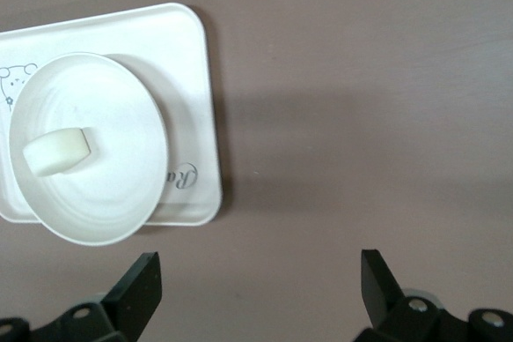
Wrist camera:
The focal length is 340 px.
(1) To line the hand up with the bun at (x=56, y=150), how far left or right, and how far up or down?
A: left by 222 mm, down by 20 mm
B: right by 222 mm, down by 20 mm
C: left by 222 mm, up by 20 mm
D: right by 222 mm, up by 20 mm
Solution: C
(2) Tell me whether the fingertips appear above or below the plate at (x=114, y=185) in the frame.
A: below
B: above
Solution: A
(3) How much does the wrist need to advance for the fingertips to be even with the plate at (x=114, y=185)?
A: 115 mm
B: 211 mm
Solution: B
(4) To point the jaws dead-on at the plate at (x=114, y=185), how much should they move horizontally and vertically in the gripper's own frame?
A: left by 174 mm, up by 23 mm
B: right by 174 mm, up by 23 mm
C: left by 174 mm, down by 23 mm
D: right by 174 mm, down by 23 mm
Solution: C
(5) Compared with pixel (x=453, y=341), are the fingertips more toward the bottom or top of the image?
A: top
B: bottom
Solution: A
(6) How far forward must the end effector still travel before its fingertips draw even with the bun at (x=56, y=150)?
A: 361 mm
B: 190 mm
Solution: B
